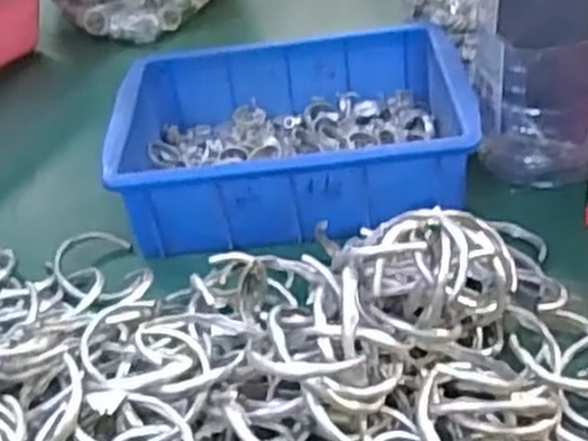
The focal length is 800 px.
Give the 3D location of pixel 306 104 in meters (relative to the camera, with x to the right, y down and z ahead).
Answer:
(0.010, -0.094, 0.647)

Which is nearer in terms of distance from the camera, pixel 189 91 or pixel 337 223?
pixel 337 223

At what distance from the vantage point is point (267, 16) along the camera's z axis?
1058mm

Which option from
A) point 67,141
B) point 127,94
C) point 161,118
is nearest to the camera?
point 127,94

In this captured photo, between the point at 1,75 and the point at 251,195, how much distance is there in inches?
16.18

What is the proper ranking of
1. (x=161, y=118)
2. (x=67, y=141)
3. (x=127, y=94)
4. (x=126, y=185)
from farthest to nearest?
1. (x=67, y=141)
2. (x=161, y=118)
3. (x=127, y=94)
4. (x=126, y=185)

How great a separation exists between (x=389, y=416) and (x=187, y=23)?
1.810 ft

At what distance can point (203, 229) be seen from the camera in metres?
0.528

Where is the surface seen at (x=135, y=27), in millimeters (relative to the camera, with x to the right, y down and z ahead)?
(-159, -193, 798)

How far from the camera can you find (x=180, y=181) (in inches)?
19.96

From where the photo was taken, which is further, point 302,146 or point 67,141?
point 67,141

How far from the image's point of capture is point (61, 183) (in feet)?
2.171

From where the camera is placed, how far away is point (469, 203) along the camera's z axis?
1.805 feet

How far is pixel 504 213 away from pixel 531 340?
0.409 feet

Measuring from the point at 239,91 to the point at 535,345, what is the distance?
319mm

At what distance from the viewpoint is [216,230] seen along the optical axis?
0.530 meters

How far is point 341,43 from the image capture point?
62.0 cm

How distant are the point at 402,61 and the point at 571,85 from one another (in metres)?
0.141

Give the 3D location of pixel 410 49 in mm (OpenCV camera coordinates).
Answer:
(91, -133, 623)

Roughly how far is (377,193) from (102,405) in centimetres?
23.3

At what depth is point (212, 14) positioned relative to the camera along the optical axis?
0.856m

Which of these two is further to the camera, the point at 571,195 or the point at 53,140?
the point at 53,140

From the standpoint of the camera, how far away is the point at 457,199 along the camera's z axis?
1.701 ft
